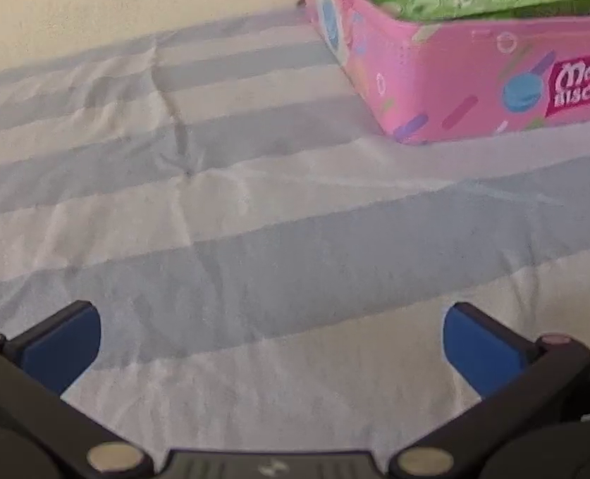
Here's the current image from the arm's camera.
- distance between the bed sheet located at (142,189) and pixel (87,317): 16.7 cm
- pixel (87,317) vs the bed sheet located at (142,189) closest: pixel (87,317)
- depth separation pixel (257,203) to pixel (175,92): 10.9 cm
